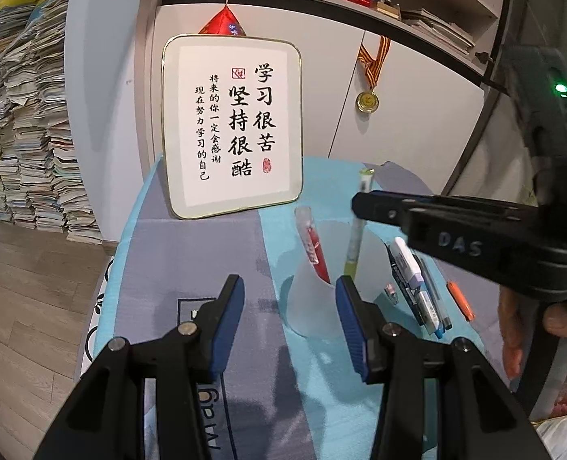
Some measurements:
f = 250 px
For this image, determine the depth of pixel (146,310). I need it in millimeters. 210 mm from the camera.
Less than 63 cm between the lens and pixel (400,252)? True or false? true
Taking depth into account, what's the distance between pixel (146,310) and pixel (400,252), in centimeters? Estimated: 31.3 cm.
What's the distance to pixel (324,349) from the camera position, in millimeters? Estimated at 219 mm.
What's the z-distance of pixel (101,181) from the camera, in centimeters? Close to 59.4 cm.
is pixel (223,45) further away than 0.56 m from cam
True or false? false
